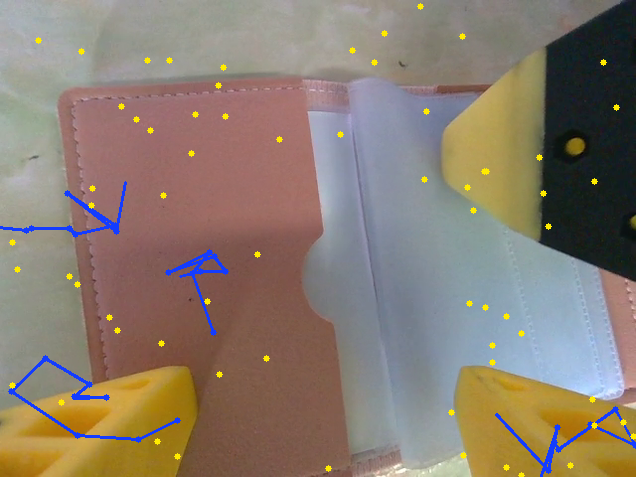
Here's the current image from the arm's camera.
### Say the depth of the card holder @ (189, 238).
10.0 centimeters

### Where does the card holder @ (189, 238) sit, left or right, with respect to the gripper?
left

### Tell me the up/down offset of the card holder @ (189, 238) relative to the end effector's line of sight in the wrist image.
up: 2.3 centimeters

